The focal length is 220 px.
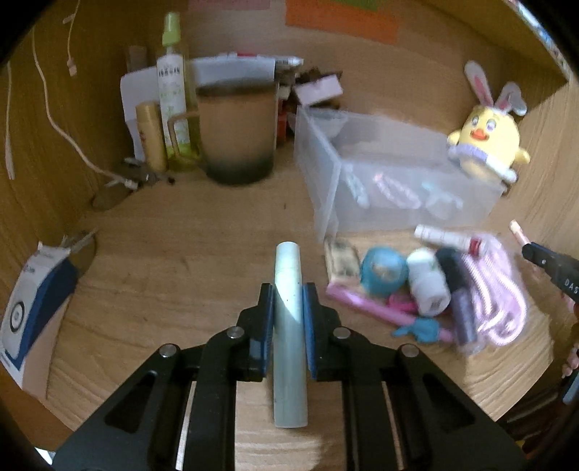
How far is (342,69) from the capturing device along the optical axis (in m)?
0.317

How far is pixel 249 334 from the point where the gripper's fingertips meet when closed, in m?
0.055

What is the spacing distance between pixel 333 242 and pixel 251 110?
146mm

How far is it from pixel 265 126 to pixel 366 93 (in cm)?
27.3

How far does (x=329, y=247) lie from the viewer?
0.180m

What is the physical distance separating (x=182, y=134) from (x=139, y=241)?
0.142 meters

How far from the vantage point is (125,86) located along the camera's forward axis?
18.4 cm

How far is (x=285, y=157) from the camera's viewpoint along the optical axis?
30.8 centimetres

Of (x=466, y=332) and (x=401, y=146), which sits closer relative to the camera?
(x=466, y=332)

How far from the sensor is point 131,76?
177 mm

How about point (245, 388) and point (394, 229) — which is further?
point (394, 229)

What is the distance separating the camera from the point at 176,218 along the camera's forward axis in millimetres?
206

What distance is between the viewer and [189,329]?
0.429 feet

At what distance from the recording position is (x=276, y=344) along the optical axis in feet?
0.341

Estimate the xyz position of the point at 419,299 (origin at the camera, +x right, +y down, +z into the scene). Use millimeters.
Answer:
(92, 45, 133)

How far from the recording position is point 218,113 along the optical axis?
7.23 inches

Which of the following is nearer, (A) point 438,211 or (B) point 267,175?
(A) point 438,211

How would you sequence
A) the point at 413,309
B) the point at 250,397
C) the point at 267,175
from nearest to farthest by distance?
the point at 250,397 < the point at 413,309 < the point at 267,175

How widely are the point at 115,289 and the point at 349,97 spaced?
18.08 inches

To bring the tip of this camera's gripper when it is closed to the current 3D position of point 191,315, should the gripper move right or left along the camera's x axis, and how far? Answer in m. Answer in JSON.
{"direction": "left", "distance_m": 0.068}

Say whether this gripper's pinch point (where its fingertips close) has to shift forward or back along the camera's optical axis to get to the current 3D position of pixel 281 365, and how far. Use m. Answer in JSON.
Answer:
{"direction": "back", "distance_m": 0.034}

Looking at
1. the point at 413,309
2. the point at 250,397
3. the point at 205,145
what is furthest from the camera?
the point at 205,145

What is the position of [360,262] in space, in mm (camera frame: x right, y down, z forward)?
(61, 23, 183)

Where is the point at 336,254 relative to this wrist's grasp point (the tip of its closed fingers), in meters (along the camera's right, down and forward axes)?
(0.038, -0.020, 0.043)

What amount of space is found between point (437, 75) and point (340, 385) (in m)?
0.544

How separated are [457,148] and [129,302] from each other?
56.3cm

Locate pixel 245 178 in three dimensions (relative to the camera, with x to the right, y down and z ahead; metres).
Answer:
(-0.050, -0.064, 0.244)
